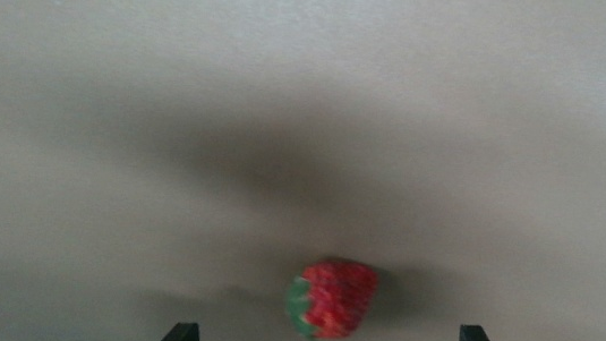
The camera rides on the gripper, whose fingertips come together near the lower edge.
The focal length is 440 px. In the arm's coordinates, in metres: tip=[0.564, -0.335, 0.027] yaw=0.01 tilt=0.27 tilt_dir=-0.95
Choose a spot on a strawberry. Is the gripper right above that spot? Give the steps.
Strawberry: at (327, 298)
Going straight down, the gripper lands at: (329, 329)
Error right in the image ≈ 0.000 m
Error up in the image ≈ 0.012 m
Image right, in the arm's axes = (cos(yaw), sin(yaw)) = (cos(0.01), sin(0.01)) = (1.000, 0.010)
Image up, in the arm's axes = (-sin(yaw), cos(yaw)) = (-0.010, 1.000)
Move = error right * image right + error up * image up = 0.000 * (1.000, 0.010) + 0.012 * (-0.010, 1.000) = (0.000, 0.012) m
Target = tip + move = (0.564, -0.335) + (0.000, 0.012) = (0.564, -0.323) m
Length of the move = sqrt(0.000^2 + 0.012^2) = 0.012 m
Lined up (within 0.02 m)? 0.012 < 0.02, so yes
